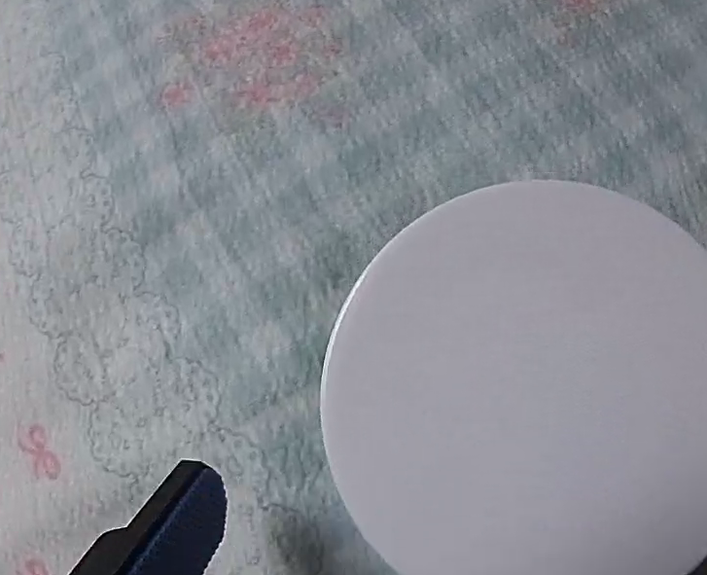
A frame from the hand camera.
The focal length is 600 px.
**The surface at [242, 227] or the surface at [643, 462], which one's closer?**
The nearer one is the surface at [643, 462].

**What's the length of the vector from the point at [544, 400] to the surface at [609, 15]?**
12.5 centimetres or so.

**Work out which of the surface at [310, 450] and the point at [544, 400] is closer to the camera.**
The nearer one is the point at [544, 400].

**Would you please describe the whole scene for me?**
A plain, round white object sits on a soft-looking fabric with a pale blue-green checked pattern, pink floral patches and a lacy printed border. Part of a dark gripper finger reaches in from the lower left edge.

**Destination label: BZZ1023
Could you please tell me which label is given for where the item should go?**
The destination label is BZZ1023.

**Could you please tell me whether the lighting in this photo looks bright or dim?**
The lighting looks rather dim and muted.

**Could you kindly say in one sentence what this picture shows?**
The picture shows a round white object on a patterned, checked fabric, with a dark gripper finger partly in view.

